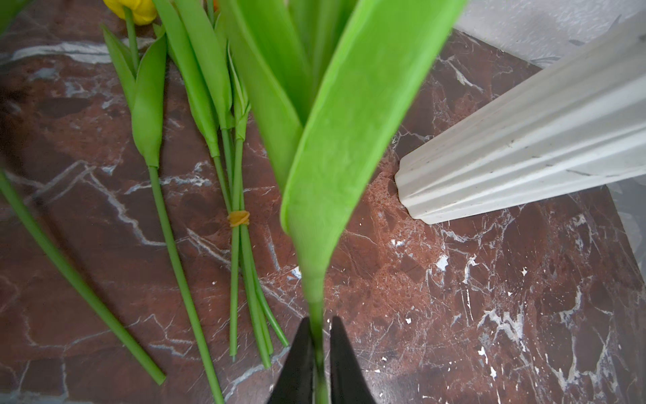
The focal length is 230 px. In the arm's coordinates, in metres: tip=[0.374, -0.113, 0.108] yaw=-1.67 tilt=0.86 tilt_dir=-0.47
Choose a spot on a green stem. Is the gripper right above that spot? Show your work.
Green stem: pixel (72, 276)
Going straight down, the gripper lands at: (272, 309)
Error right in the image ≈ -0.123 m
Error up in the image ≈ 0.022 m
Image right, in the arm's axes = (cos(yaw), sin(yaw)) = (cos(-1.67), sin(-1.67)) = (-0.099, -0.995)
Image up, in the arm's axes = (-sin(yaw), cos(yaw)) = (0.995, -0.099)
Move = error right × image right + error up × image up = -0.123 × (-0.099, -0.995) + 0.022 × (0.995, -0.099) = (0.034, 0.120) m
Target = tip + move = (0.374, -0.113) + (0.034, 0.120) = (0.408, 0.007) m
Distance to move = √(0.034² + 0.120²) = 0.125 m
Lined up (within 0.02 m)? 0.125 ≥ 0.02, so no
